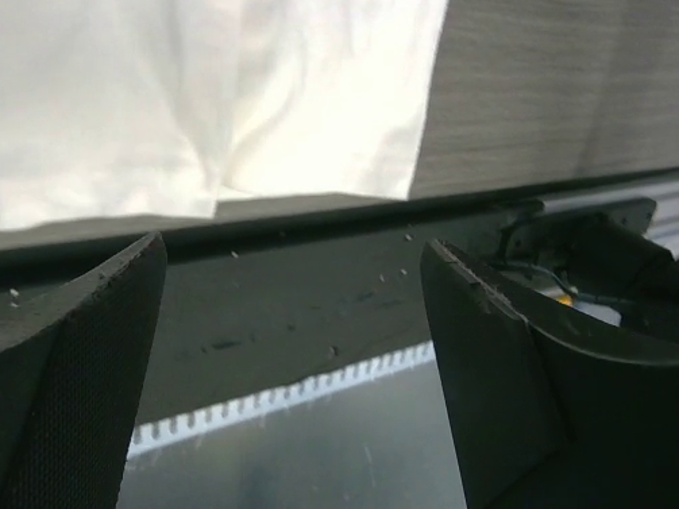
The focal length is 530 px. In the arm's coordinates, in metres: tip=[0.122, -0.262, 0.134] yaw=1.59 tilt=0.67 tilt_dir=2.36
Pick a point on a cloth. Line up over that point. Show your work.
Cloth: at (201, 33)
Where the gripper would land: (175, 138)
Offset right in the image ≈ 0.019 m
Offset up in the image ≈ 0.044 m
Image right, in the arm's axes = (cos(yaw), sin(yaw)) = (cos(1.59), sin(1.59)) = (-0.019, 1.000)
Image up, in the arm's axes = (-sin(yaw), cos(yaw)) = (-1.000, -0.019)
Move = offset right × image right + offset up × image up = 0.019 × (-0.019, 1.000) + 0.044 × (-1.000, -0.019) = (-0.044, 0.018) m
Target = tip + move = (0.122, -0.262) + (-0.044, 0.018) = (0.078, -0.244) m
Distance to move = √((-0.044)² + 0.018²) = 0.048 m
Lined up to begin with (within 0.02 m)? 0.048 ≥ 0.02, so no
